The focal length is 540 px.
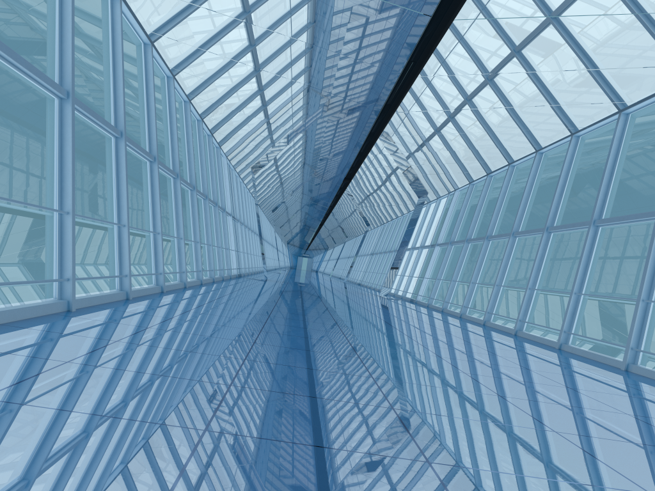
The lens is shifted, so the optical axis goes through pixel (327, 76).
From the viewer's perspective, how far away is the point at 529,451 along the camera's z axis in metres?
2.82

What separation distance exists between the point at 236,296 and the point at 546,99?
7037 mm

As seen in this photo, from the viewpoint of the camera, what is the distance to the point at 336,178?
706 inches

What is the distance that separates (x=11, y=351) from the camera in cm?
339

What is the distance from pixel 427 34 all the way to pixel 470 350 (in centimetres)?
418

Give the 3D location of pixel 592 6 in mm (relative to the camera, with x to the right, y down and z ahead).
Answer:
(2917, -779, 5959)

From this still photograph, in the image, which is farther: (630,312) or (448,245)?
(630,312)

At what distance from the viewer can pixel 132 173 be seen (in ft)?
82.6

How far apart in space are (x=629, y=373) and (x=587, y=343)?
26.5 meters

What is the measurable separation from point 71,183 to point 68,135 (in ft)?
1.84

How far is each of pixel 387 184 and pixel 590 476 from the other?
16.8 metres

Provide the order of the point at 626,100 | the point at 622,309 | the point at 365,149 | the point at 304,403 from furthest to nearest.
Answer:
the point at 622,309, the point at 365,149, the point at 626,100, the point at 304,403

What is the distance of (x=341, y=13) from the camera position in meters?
6.75

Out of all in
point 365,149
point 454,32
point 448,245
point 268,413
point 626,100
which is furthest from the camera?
point 448,245

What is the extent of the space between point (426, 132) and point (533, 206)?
80.0 feet

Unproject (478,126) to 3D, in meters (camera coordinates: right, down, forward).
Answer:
(3.17, 1.05, 11.33)

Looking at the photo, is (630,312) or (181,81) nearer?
(181,81)

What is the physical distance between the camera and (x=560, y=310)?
95.2 feet

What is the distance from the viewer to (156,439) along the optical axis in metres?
2.22

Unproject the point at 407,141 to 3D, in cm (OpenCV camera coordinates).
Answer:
(183, 148, 1233)

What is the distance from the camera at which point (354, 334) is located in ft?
23.0

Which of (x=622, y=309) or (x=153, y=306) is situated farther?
(x=622, y=309)

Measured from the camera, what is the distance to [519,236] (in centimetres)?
1354
